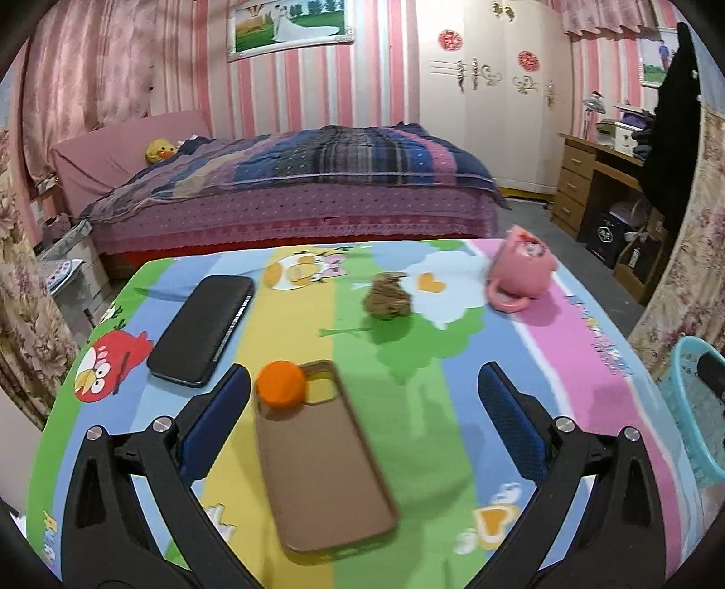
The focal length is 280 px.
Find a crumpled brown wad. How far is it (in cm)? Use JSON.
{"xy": [389, 298], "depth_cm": 26.5}
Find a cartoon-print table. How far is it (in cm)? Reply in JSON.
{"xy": [567, 363], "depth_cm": 21.7}
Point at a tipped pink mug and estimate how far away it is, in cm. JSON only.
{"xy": [521, 277], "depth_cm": 27.5}
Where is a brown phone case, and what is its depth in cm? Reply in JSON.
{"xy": [326, 462], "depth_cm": 16.5}
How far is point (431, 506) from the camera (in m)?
0.137
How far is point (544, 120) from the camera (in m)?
1.829
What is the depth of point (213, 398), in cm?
8.1
